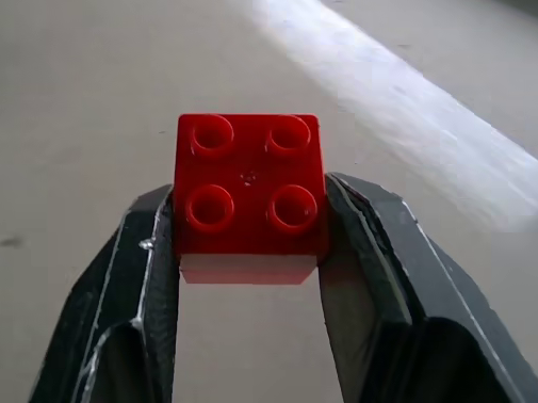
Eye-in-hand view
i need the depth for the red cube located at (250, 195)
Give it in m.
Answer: 0.086m
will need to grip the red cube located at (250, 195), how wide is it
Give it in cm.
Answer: 3.0cm
